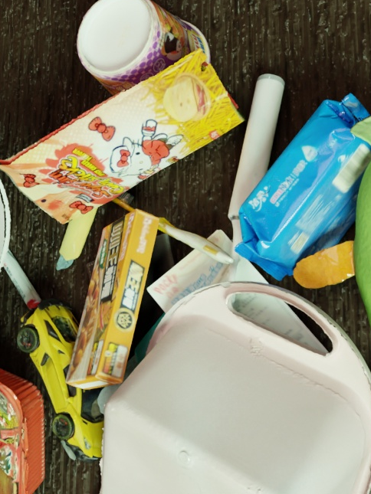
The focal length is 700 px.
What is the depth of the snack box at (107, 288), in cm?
62.5
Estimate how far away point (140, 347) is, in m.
0.626
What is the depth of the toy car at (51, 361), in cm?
66.0
